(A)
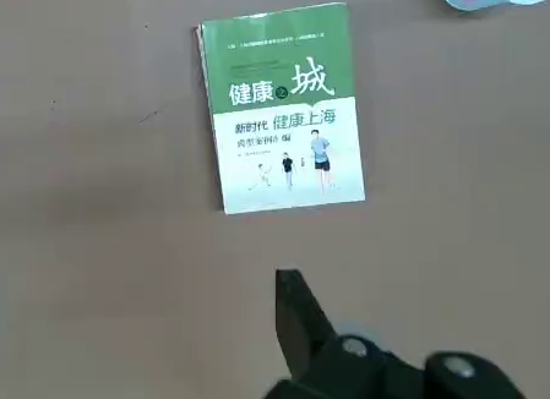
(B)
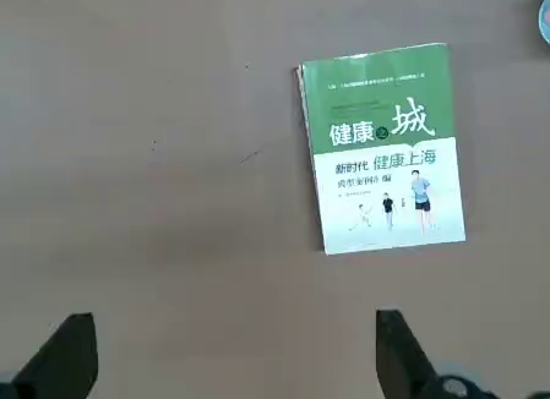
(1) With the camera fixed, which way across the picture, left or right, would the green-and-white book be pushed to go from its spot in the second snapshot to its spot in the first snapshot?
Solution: left
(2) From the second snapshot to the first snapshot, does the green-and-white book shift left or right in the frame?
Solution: left
